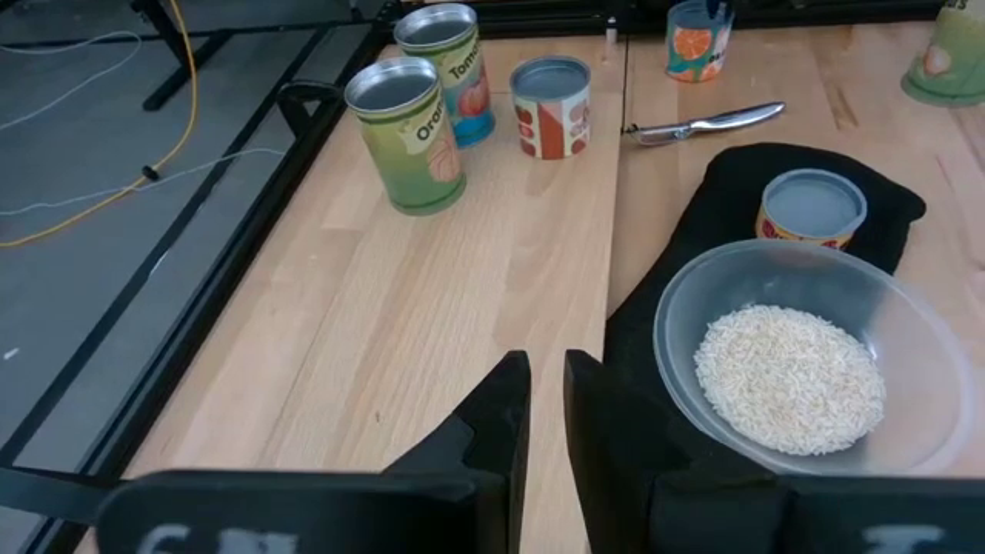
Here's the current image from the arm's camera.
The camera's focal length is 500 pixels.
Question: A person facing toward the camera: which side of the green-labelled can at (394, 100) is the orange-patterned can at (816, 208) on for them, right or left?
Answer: Left

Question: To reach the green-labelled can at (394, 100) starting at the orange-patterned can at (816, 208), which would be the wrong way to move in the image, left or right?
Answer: Right

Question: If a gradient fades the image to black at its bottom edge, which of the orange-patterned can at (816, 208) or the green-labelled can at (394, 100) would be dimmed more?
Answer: The orange-patterned can

